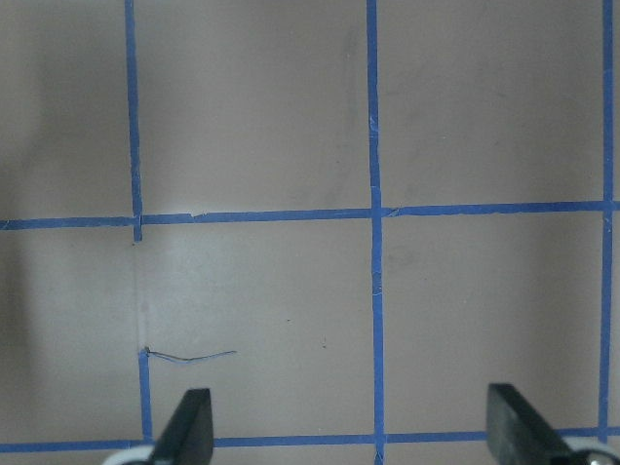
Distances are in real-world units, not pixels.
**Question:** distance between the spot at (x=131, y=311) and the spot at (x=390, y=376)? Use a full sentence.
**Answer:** A straight line from the spot at (x=131, y=311) to the spot at (x=390, y=376) would be 11.1 in long.

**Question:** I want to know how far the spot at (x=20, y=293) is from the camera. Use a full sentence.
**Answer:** The spot at (x=20, y=293) lies at roughly 18.4 in from the camera.

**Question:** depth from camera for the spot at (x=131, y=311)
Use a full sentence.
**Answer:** The distance between the lens and the spot at (x=131, y=311) is 18.6 in.

